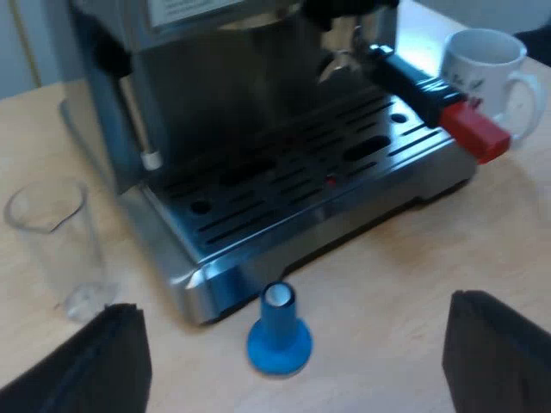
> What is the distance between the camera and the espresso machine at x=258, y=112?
0.491 m
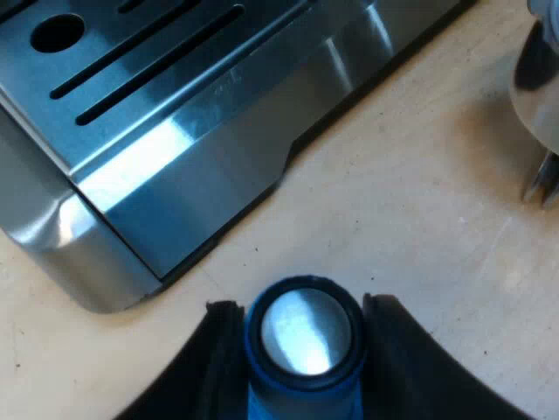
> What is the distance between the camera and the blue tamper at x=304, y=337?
0.104 m
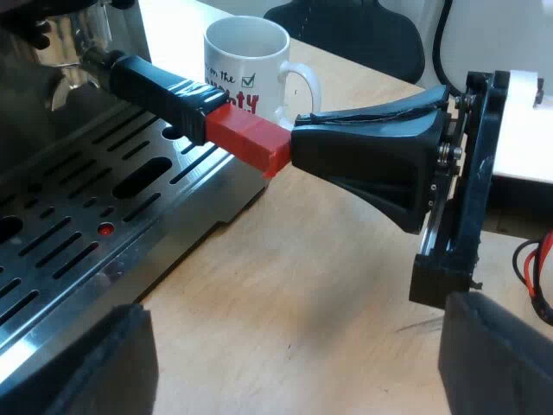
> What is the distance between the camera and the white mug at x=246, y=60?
0.466 m
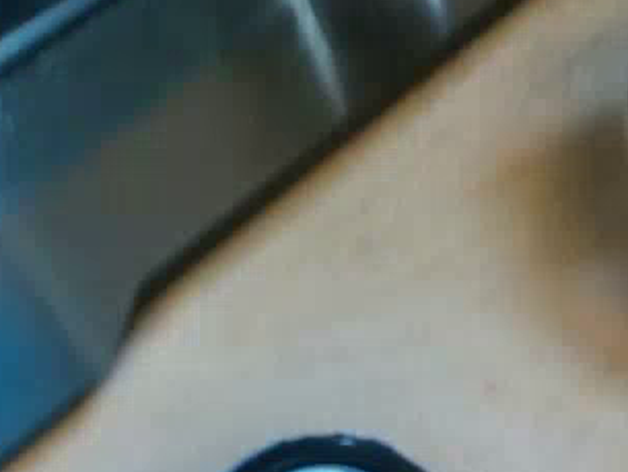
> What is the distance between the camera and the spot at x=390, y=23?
0.191 m
